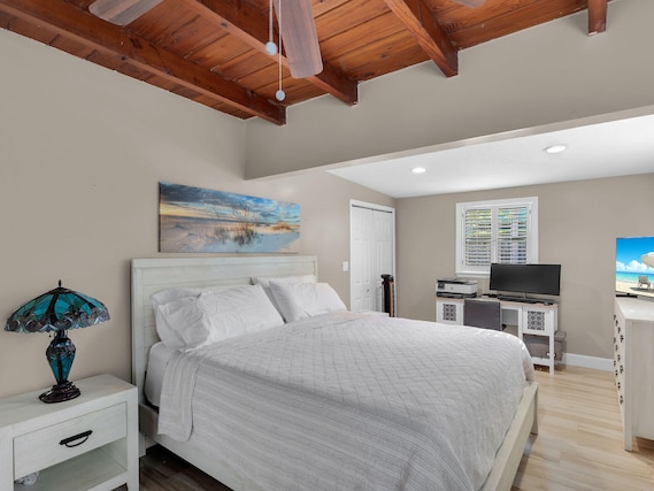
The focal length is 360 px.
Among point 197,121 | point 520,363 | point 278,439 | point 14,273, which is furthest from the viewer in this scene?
point 197,121

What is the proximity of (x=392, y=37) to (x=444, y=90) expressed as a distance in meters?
0.44

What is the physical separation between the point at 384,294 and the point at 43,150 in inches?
160

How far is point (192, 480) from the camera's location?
7.02 ft

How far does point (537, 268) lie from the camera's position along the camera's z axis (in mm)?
4324

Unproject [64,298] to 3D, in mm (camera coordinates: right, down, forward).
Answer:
(-1349, 272, 1833)

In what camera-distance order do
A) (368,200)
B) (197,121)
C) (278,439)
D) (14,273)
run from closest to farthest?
1. (278,439)
2. (14,273)
3. (197,121)
4. (368,200)

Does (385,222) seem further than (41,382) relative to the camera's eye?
Yes

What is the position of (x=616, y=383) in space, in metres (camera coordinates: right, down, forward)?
(2.62, 1.25, 3.34)

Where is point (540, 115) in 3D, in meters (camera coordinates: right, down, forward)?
(1.12, -0.68, 1.93)

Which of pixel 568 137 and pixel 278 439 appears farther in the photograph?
pixel 568 137

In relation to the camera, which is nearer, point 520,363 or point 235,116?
point 520,363

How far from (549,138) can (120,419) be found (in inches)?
145

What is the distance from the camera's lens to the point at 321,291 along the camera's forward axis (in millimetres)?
3386

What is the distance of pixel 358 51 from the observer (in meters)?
2.25

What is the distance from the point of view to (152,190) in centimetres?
257

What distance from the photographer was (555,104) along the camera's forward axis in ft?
6.22

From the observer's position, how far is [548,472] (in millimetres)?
2233

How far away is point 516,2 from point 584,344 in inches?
152

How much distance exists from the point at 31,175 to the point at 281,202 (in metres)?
1.97

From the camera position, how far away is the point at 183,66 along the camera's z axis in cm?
232

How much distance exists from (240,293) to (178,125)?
1.37 meters

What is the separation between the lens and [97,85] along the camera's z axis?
2283 mm
